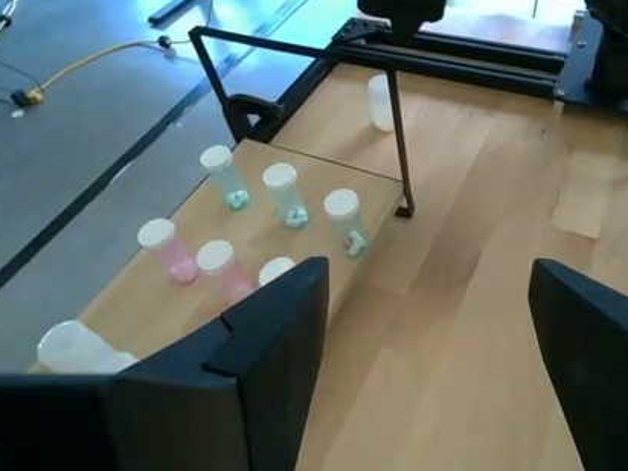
**Question:** L/R offset to the white ribbed cap @ (156, 233) from the tips, in centimeters?
**Answer:** 18.9 centimeters left

**Question:** What's the camera's distance to the white ribbed cap @ (156, 233), in centimeters?
**Answer:** 38.1 centimeters

